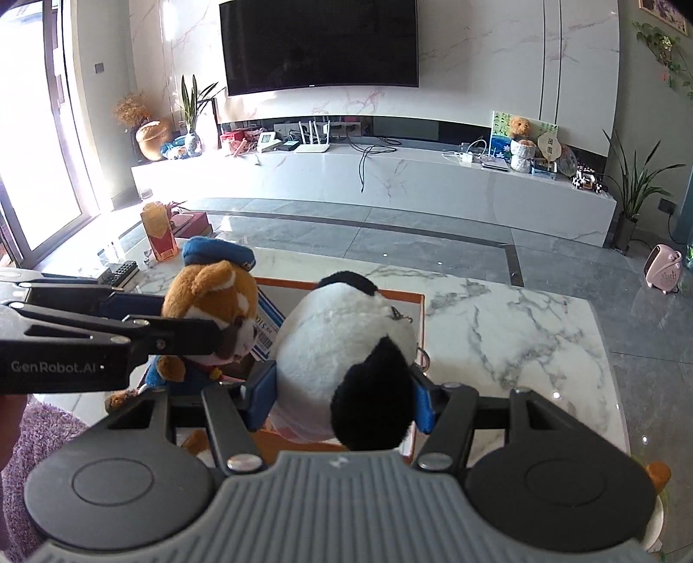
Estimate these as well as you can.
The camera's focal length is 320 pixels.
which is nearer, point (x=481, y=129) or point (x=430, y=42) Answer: point (x=430, y=42)
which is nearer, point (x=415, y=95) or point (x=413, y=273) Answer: point (x=413, y=273)
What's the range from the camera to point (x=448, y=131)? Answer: approx. 1.69 m
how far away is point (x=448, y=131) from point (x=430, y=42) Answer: approx. 0.56 m
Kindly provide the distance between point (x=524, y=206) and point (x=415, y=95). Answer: approx. 0.86 m
